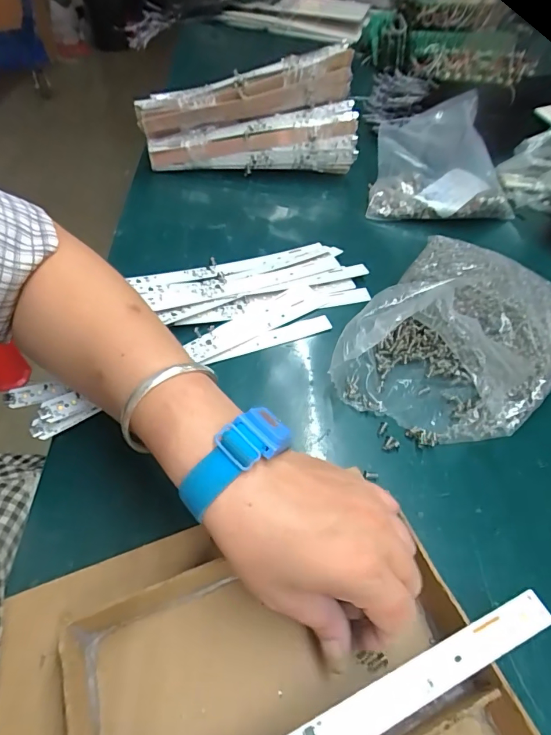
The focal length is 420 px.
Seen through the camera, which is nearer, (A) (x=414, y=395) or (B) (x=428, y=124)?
(A) (x=414, y=395)

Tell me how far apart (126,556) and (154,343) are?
0.456 ft

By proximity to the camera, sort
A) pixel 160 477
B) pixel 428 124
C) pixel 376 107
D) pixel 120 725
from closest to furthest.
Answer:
pixel 120 725, pixel 160 477, pixel 428 124, pixel 376 107

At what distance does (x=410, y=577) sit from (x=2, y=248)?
11.33 inches

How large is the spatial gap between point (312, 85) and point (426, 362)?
1.480 ft

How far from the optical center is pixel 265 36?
4.403ft

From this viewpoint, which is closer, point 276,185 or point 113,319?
point 113,319

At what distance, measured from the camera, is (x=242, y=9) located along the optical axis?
141.3 centimetres

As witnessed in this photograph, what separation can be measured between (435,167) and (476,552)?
0.548 m

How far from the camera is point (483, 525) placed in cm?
30.3

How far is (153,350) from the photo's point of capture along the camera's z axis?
243 millimetres

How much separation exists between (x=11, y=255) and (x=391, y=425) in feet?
0.966

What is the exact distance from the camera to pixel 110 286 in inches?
10.51

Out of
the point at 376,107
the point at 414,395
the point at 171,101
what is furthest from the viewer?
the point at 376,107

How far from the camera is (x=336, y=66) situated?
1.944 feet

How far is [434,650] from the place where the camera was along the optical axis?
21.8cm

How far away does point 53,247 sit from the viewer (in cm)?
26.1

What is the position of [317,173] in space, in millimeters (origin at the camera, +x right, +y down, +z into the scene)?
(64, -296, 636)

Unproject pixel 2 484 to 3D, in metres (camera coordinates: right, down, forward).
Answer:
(-0.202, 0.087, 0.308)

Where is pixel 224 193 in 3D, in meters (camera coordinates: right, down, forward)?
(-0.076, -0.258, 0.619)

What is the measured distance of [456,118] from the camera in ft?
1.851

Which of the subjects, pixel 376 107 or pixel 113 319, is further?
pixel 376 107

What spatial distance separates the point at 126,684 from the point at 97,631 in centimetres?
3.2
